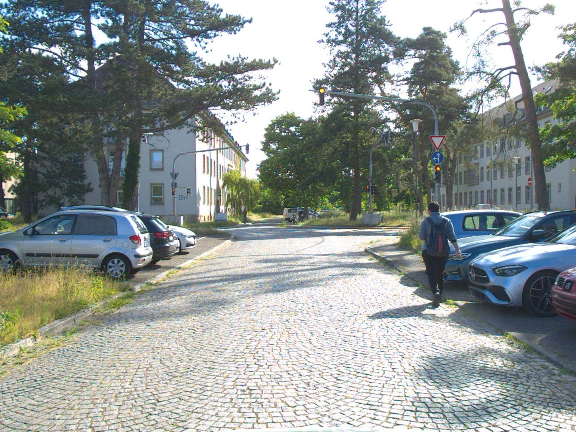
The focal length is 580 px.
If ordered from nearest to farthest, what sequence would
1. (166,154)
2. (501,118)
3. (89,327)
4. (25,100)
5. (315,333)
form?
1. (315,333)
2. (89,327)
3. (25,100)
4. (501,118)
5. (166,154)

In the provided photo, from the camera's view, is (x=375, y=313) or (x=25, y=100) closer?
(x=375, y=313)

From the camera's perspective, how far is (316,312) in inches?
343

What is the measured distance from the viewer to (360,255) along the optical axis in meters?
20.1

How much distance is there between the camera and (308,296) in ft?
33.2

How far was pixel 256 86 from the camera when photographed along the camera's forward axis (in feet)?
105

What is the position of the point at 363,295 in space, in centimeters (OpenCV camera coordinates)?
(135, 136, 1045)

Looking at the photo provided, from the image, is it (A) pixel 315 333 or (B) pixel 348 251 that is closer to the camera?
(A) pixel 315 333

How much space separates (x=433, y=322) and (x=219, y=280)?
6082 millimetres

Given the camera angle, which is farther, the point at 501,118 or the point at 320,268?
the point at 501,118

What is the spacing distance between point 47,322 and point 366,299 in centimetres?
507

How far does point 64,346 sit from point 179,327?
4.73 feet

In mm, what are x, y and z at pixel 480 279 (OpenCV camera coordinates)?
(3062, 967, 9206)

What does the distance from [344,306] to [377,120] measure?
43.8 m

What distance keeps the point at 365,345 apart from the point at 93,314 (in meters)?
4.89

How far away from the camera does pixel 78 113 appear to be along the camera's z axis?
3051 cm

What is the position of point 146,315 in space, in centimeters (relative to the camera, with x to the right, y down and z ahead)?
(-215, 144, 888)

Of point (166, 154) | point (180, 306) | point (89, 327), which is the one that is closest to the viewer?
point (89, 327)

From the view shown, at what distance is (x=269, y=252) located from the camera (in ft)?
69.1

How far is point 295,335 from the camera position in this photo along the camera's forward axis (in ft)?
23.4

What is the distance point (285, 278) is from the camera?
1302 centimetres

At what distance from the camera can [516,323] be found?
312 inches

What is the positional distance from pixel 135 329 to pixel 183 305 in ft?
6.17
